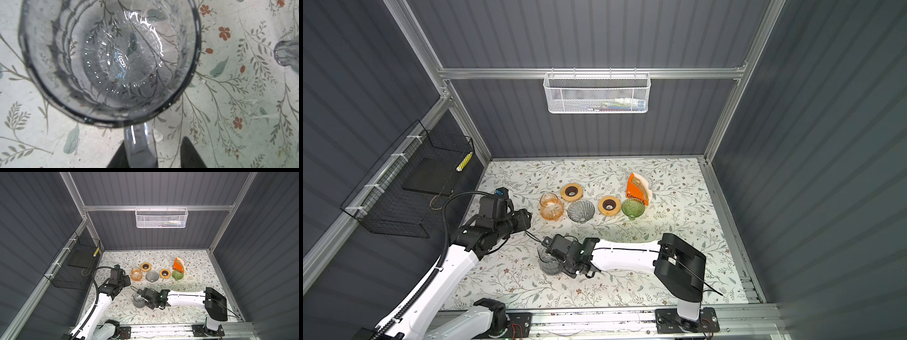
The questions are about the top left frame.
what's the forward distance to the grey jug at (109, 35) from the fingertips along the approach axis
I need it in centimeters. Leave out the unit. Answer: 8.8
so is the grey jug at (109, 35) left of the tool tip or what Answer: Yes.
